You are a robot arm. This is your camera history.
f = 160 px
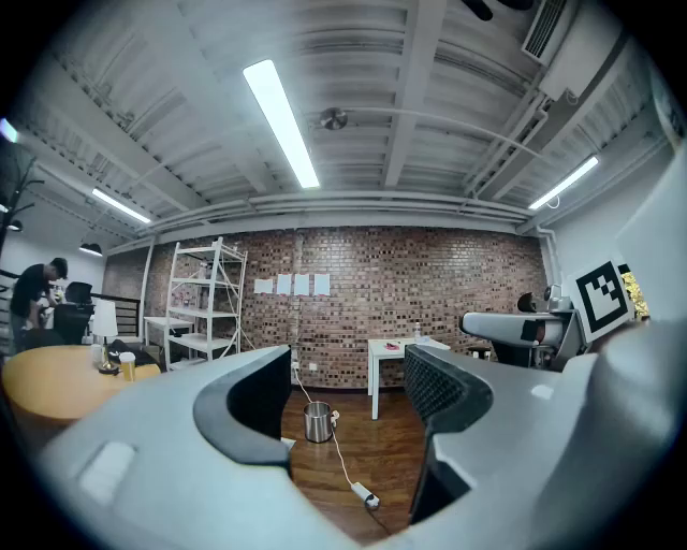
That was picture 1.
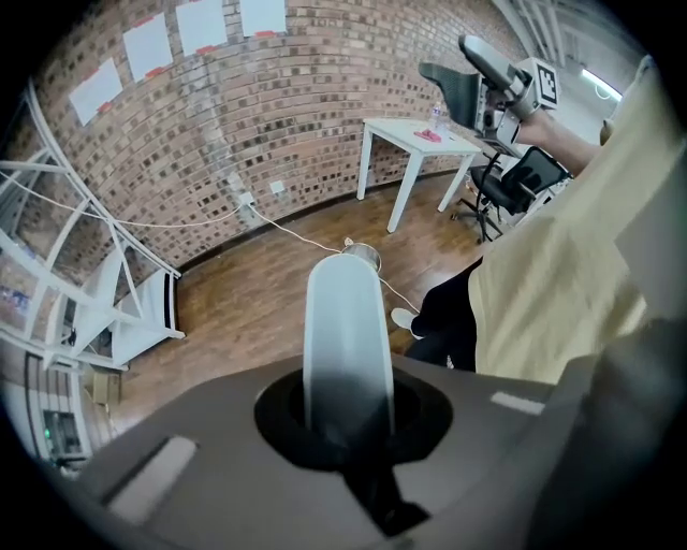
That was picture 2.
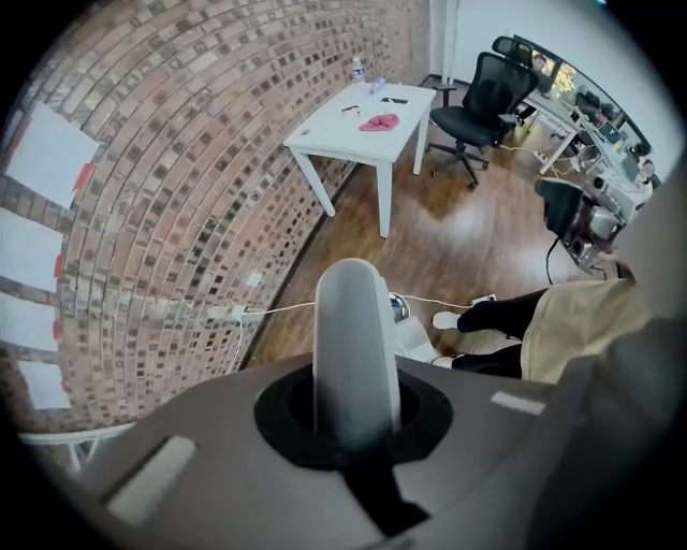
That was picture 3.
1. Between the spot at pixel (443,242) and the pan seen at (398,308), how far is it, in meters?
0.63
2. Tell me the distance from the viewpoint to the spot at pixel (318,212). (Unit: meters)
1.25
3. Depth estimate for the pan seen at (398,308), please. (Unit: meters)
1.06
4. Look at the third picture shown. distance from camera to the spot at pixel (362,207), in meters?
1.35
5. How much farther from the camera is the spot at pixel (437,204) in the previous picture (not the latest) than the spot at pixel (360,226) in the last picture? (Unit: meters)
0.34
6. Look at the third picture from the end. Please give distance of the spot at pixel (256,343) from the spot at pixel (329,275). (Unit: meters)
1.44
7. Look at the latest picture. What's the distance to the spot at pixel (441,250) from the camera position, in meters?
1.13
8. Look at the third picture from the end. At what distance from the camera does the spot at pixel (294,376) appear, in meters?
1.91
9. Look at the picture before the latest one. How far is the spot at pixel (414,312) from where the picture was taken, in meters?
1.05
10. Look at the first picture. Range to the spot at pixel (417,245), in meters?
2.29
